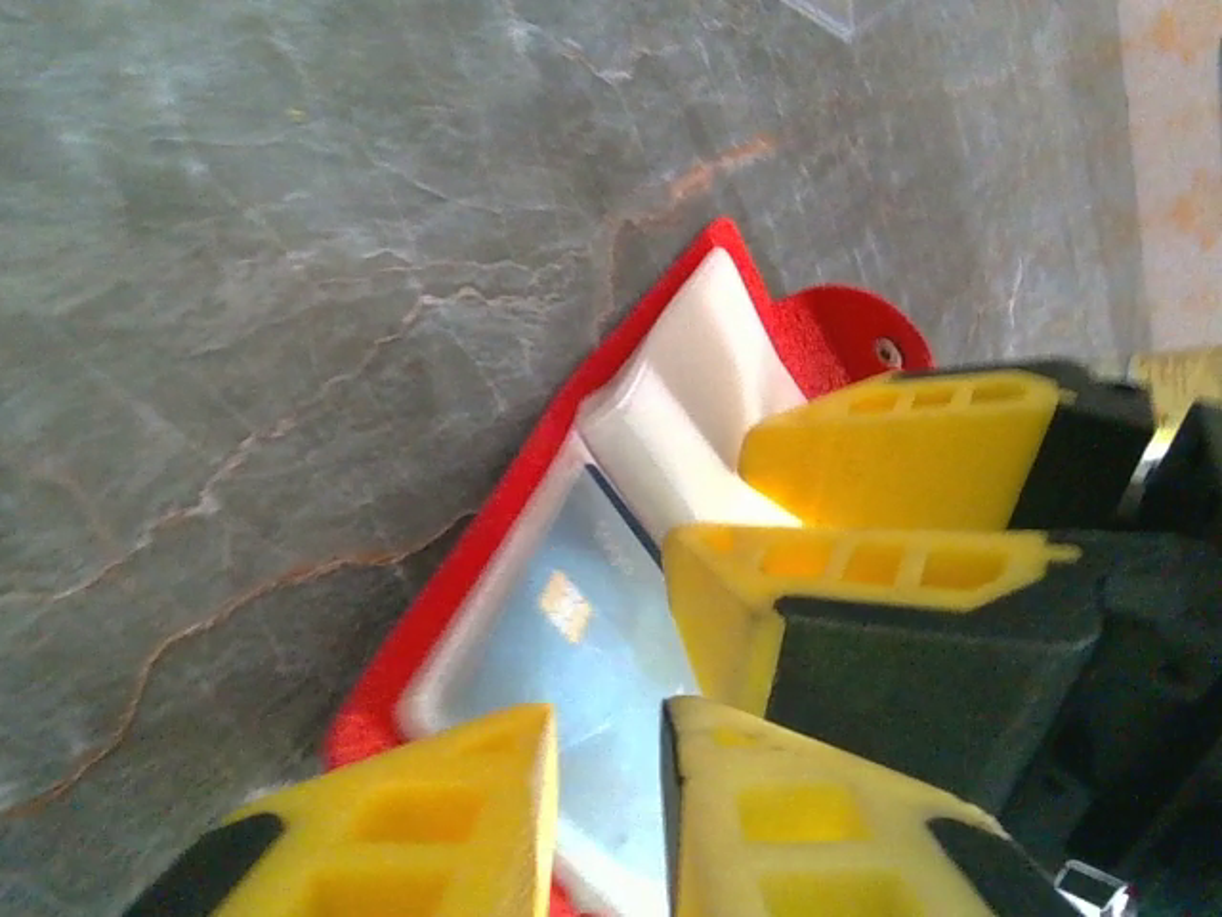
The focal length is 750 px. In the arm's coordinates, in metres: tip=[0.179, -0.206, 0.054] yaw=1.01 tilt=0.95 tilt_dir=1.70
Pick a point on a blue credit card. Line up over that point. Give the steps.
Blue credit card: pixel (583, 639)
Spot straight below the gripper: (467, 701)
Offset right in the picture ≈ 0.026 m
Offset up in the picture ≈ 0.006 m
Picture right, in the arm's axes = (cos(yaw), sin(yaw)) = (cos(1.01), sin(1.01)) = (0.532, 0.847)
Picture up, in the arm's axes = (-sin(yaw), cos(yaw)) = (-0.847, 0.532)
Move = offset right × picture right + offset up × picture up = 0.026 × (0.532, 0.847) + 0.006 × (-0.847, 0.532) = (0.009, 0.025) m
Goal = tip + move = (0.179, -0.206) + (0.009, 0.025) = (0.188, -0.181) m
Length of the move = √(0.009² + 0.025²) = 0.027 m
Lined up to begin with (within 0.02 m)? 0.027 ≥ 0.02, so no
